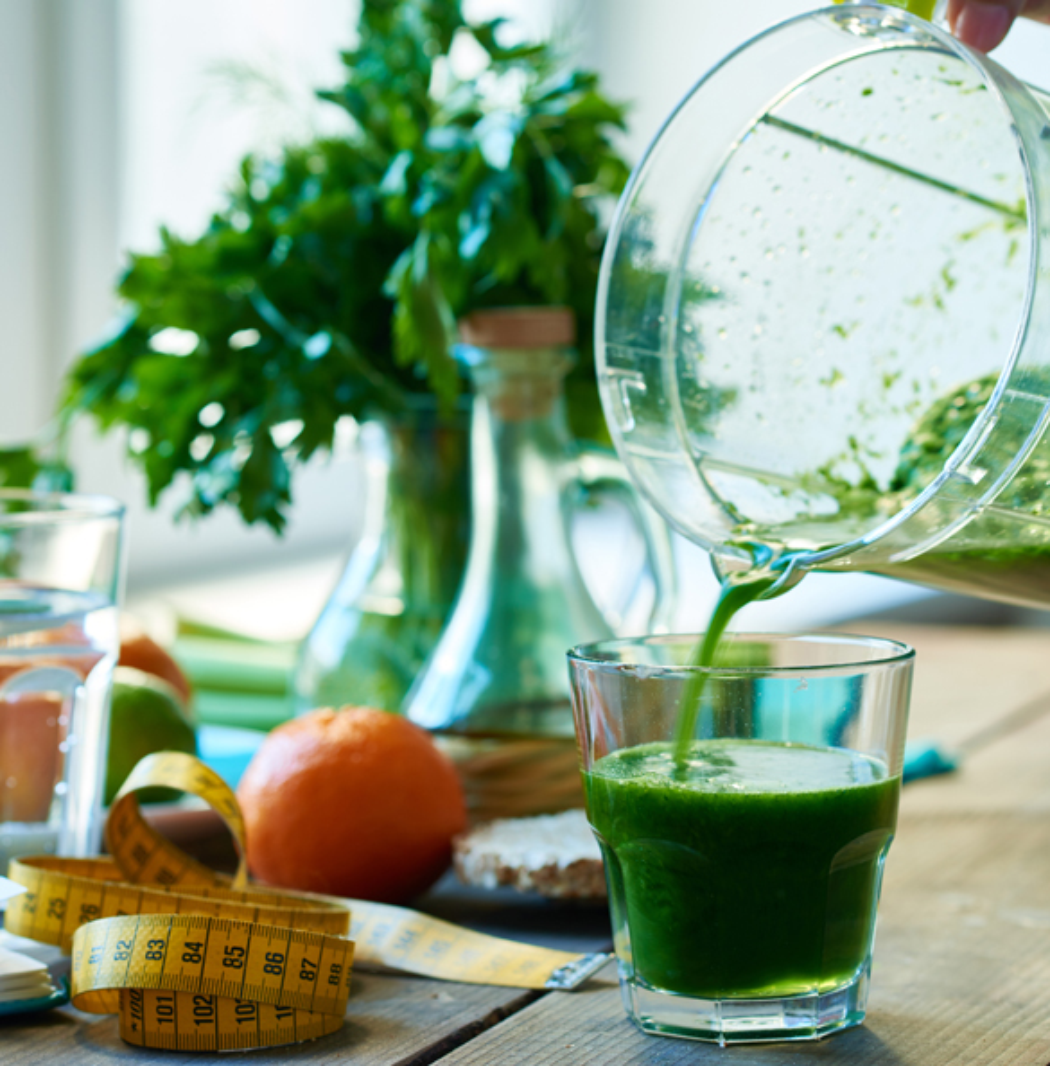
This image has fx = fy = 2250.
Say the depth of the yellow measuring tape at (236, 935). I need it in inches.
Approximately 23.9 inches.
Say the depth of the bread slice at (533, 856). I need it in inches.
Approximately 27.2 inches.
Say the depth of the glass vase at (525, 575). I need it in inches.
Approximately 31.9 inches.
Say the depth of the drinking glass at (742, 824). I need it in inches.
Approximately 23.3 inches.
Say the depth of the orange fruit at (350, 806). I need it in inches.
Approximately 27.5 inches.
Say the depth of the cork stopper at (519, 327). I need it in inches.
Approximately 31.6 inches.
